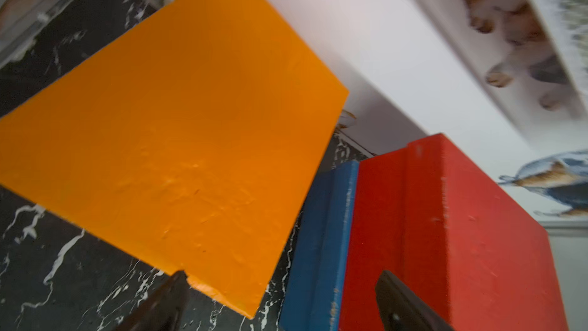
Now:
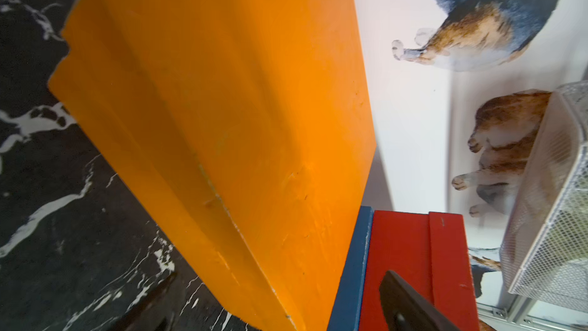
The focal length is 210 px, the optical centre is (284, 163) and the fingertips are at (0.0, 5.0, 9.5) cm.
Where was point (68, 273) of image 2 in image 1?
[89, 279]
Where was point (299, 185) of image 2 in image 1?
[182, 185]
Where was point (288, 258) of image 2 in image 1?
[176, 244]
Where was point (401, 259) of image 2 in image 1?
[380, 207]
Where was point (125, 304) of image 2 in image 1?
[133, 292]
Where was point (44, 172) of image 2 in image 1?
[57, 229]
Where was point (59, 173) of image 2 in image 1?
[65, 227]
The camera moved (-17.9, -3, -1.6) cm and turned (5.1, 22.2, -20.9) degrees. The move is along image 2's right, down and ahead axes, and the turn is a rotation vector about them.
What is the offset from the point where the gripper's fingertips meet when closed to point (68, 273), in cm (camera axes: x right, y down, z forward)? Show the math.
Match in image 1: (89, 279)
Lens distortion: small
Corrected for the turn = (89, 279) rotated by (-5.1, -22.2, 20.9) degrees = (-279, 242)
Disparity in x = -279 - 68 = -347 px
Pixels from centre = -279 - 284 = -563 px
Depth = (focal length × move right - pixels from centre × move ahead) / disparity = (210 × (-17.9) - (-563) × (-1.6)) / (-347) = (-3759 - 900.8) / (-347) = -4659.8 / (-347) = 13.4 cm
Right of the camera ≈ -13.9 cm
Down from the camera ≈ 6.6 cm
Offset = (right, down, depth) - fingertips = (-13.9, 6.6, 13.4) - (0.0, 5.0, 9.5) = (-13.9, 1.6, 3.9) cm
Would closing now pinch that exact spot? no
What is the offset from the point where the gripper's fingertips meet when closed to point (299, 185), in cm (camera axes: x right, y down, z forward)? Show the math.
Match in image 1: (182, 185)
Lens distortion: small
Corrected for the turn = (182, 185) rotated by (-5.1, -22.2, 20.9) degrees = (45, 145)
Disparity in x = 45 - 299 = -254 px
Pixels from centre = 45 - 284 = -239 px
Depth = (focal length × move right - pixels from centre × move ahead) / disparity = (210 × (-17.9) - (-239) × (-1.6)) / (-254) = (-3759 - 382.4) / (-254) = -4141.4 / (-254) = 16.3 cm
Right of the camera = (x - centre x) × depth / focal length = (299 - 284) × 16.3 / 210 = 1.2 cm
Down from the camera = (y - centre y) × depth / focal length = (185 - 163) × 16.3 / 210 = 1.7 cm
Offset = (right, down, depth) - fingertips = (1.2, 1.7, 16.3) - (0.0, 5.0, 9.5) = (1.2, -3.3, 6.8) cm
Would closing now pinch that exact spot? no
